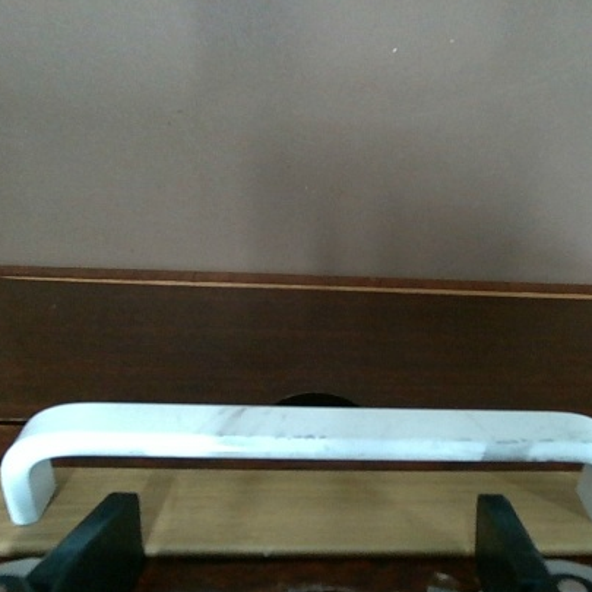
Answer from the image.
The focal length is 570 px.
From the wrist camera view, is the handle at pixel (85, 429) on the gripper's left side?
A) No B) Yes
B
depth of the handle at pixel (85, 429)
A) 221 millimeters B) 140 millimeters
B
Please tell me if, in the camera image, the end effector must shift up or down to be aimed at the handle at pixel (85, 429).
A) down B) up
B
